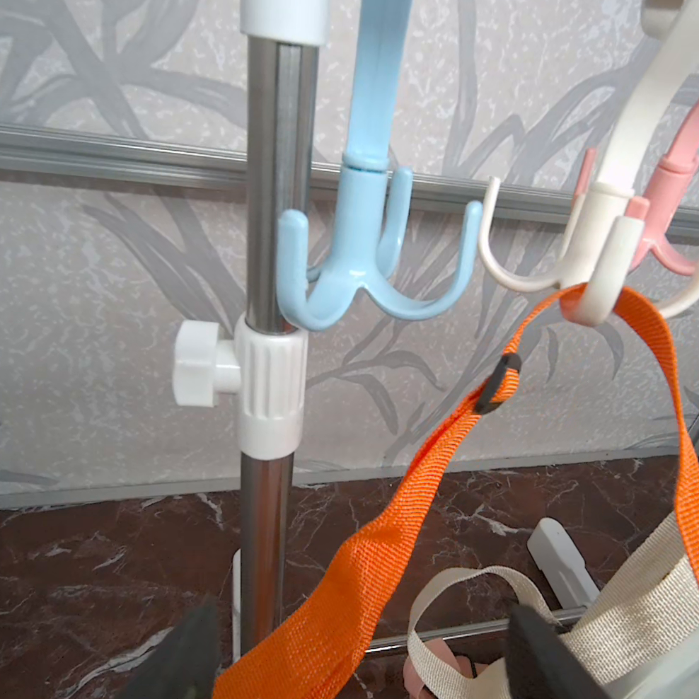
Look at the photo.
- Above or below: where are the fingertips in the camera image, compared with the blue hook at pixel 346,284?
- below
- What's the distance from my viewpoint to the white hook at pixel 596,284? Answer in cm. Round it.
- 16 centimetres
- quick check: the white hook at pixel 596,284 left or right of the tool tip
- right
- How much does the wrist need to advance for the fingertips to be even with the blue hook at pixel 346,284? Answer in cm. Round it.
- 8 centimetres
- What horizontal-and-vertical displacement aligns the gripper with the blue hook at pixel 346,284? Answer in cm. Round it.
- 0 centimetres to the left, 4 centimetres up
